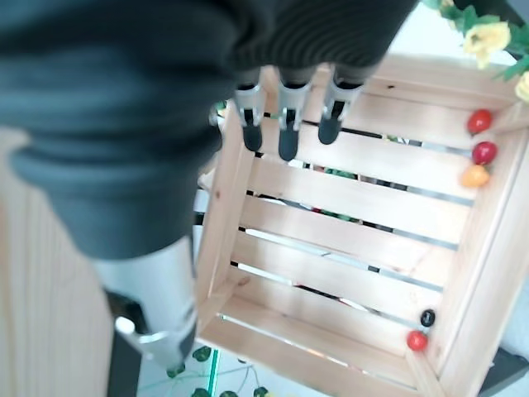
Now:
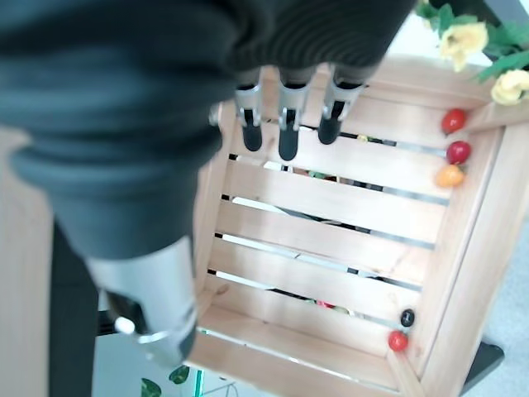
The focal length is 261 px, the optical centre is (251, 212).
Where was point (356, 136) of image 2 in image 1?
[381, 136]
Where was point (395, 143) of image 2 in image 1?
[420, 143]
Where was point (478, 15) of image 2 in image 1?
[501, 15]
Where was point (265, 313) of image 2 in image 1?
[284, 305]
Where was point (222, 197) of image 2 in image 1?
[247, 192]
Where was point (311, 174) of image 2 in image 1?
[333, 172]
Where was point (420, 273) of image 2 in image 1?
[442, 273]
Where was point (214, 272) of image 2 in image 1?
[236, 264]
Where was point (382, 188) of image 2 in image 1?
[406, 188]
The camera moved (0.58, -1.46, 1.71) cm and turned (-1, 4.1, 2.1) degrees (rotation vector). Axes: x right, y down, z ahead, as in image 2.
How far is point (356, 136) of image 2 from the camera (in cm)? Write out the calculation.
In image 1: (381, 136)
Lens distortion: small
Without the rotation = (381, 136) rotated by (1, -4.1, -2.1) degrees = (356, 129)
Parallax in y = 129 - 136 = -7 px, too small to triangulate
Estimated depth: about 34.2 cm
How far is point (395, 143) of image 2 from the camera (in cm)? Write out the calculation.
In image 1: (420, 143)
Lens distortion: small
Without the rotation = (420, 143) rotated by (1, -4.1, -2.1) degrees = (393, 135)
Parallax in y = 135 - 143 = -8 px, too small to triangulate
Estimated depth: about 33.3 cm
